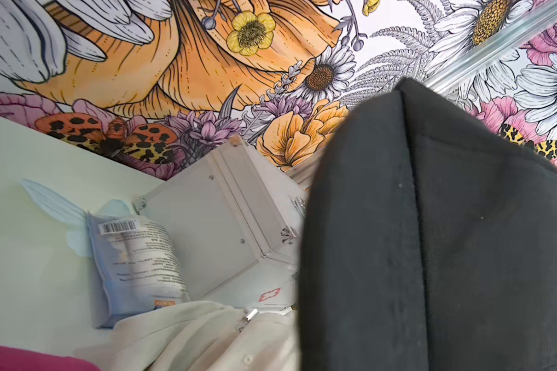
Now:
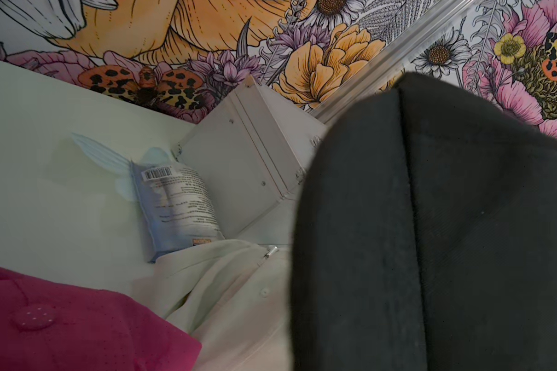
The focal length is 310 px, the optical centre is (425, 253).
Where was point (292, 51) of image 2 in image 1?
[274, 118]
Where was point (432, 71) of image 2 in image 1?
hidden
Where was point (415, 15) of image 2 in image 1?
hidden
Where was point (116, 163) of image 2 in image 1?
[69, 214]
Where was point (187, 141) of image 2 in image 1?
[154, 195]
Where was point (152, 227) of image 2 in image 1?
[107, 286]
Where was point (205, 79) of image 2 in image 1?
[180, 136]
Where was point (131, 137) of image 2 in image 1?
[90, 187]
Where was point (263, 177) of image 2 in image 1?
[242, 234]
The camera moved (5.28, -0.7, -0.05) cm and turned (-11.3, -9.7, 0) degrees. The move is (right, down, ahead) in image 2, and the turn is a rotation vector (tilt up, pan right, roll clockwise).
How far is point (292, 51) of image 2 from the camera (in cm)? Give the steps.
Match in image 1: (274, 118)
Lens distortion: small, but non-square pixels can throw off triangulation
Depth ≈ 53.6 cm
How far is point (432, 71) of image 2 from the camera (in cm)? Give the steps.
Match in image 1: hidden, so can't triangulate
Depth ≈ 70.1 cm
